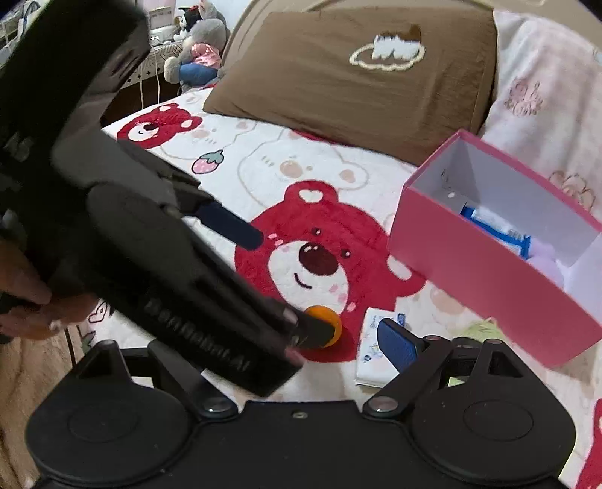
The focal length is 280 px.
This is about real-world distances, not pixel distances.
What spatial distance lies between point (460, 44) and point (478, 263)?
38.5 centimetres

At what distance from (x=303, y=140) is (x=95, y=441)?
0.54 metres

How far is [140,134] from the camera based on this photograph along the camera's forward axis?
1.834 ft

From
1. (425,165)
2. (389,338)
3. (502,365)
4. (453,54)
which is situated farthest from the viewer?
(453,54)

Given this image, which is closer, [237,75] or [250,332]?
[250,332]

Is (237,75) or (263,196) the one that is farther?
(237,75)

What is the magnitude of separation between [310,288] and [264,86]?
0.48 meters

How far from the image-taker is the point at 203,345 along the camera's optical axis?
0.249ft

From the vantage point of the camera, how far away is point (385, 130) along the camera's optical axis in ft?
1.41

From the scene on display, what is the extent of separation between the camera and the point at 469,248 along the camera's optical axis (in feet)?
0.78

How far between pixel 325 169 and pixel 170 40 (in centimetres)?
128.6

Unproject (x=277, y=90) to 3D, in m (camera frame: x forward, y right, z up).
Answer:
(0.517, -0.046, 0.361)

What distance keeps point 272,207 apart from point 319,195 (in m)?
0.07

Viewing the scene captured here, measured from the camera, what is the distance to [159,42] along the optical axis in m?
0.96

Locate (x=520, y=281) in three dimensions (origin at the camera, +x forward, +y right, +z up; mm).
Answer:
(207, 213, -21)

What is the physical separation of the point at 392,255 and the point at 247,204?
21.6cm

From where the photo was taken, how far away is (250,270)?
324 millimetres

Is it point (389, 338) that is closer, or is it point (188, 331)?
point (188, 331)

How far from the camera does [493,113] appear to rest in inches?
13.47

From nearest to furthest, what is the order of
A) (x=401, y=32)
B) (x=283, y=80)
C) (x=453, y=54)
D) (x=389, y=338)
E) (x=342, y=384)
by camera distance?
(x=389, y=338), (x=342, y=384), (x=453, y=54), (x=401, y=32), (x=283, y=80)

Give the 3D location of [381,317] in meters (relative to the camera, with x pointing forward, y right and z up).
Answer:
(0.271, 0.083, -0.058)

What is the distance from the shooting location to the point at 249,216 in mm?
385

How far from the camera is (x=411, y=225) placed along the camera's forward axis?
284 millimetres
